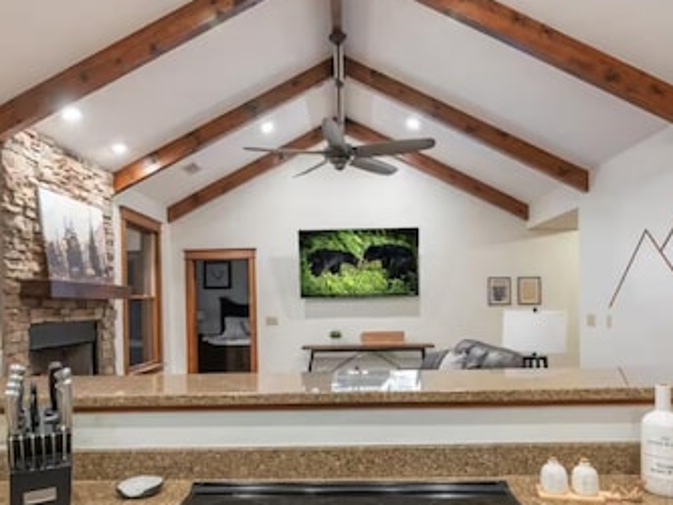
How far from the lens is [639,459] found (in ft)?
4.17

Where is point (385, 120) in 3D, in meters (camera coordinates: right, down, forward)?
(0.55, -1.46, 6.35)

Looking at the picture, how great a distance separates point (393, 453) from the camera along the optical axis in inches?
51.1

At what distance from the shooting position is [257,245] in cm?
728

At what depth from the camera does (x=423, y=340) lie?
7.09 m

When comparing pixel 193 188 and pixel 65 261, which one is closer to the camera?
pixel 65 261

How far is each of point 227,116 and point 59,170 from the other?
5.39ft

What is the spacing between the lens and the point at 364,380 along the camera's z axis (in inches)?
59.1

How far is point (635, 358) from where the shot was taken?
451cm

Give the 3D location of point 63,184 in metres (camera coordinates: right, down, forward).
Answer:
(-2.28, -0.55, 4.66)

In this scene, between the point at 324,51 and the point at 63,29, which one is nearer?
the point at 63,29

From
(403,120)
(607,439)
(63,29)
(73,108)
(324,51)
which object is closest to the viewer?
(607,439)

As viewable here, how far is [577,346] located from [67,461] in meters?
6.92

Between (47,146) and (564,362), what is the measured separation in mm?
6272

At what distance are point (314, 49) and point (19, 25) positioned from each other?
243 centimetres

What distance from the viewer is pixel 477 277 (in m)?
7.13

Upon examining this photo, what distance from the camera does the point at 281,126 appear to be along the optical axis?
6.37 m

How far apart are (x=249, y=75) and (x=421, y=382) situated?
4051 millimetres

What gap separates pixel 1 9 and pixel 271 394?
9.09 feet

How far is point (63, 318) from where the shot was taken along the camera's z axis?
4.51m

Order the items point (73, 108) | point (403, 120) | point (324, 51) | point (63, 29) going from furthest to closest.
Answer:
1. point (403, 120)
2. point (324, 51)
3. point (73, 108)
4. point (63, 29)

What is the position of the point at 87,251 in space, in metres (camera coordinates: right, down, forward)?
(-2.17, 0.01, 4.82)

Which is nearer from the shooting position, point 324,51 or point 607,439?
point 607,439
